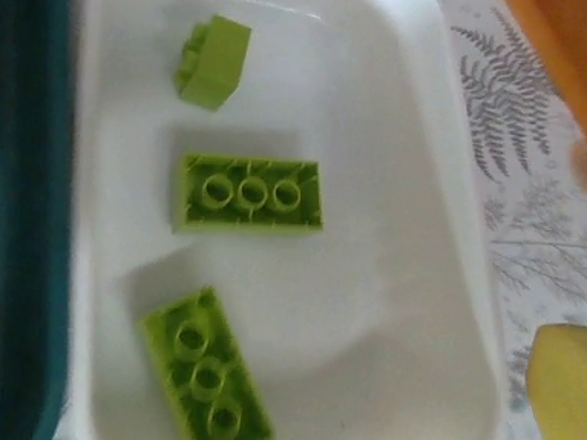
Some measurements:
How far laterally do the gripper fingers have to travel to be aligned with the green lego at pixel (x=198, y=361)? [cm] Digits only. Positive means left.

+1.5

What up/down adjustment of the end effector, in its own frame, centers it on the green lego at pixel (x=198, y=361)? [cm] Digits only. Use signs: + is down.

+10.4

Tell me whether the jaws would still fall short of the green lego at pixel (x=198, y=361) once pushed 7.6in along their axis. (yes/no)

no

